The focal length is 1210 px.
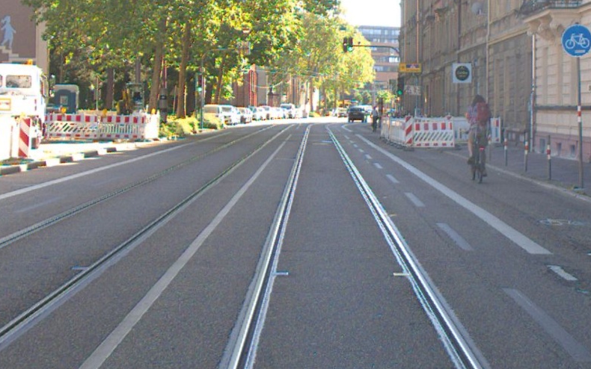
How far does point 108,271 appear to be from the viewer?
11.3m

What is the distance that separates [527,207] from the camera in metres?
19.5

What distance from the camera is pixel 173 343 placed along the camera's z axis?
7994 mm

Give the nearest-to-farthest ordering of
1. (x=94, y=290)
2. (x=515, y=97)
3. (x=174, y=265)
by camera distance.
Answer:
(x=94, y=290)
(x=174, y=265)
(x=515, y=97)

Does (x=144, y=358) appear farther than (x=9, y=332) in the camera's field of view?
No

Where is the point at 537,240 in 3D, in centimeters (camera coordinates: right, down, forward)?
(294, 64, 1466)

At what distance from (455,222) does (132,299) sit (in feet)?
25.3

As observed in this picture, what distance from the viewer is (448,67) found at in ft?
229

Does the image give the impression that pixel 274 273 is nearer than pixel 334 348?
No

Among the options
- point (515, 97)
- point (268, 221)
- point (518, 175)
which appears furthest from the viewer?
point (515, 97)

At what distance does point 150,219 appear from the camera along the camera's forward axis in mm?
16669

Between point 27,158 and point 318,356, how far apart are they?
26.0 meters

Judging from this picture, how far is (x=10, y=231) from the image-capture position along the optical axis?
48.8 ft

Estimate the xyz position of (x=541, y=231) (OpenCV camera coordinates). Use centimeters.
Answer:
(320, 59, 1570)

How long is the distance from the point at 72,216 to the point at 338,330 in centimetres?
909

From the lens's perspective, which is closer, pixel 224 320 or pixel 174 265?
pixel 224 320

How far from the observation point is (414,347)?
26.2ft

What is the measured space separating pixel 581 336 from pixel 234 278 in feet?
12.1

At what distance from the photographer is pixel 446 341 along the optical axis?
8239 mm

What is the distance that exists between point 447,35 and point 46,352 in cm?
6261

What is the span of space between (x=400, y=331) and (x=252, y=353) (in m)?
1.18

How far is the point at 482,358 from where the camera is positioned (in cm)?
763

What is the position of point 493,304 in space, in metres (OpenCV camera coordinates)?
(1.59, 0.92, 9.72)
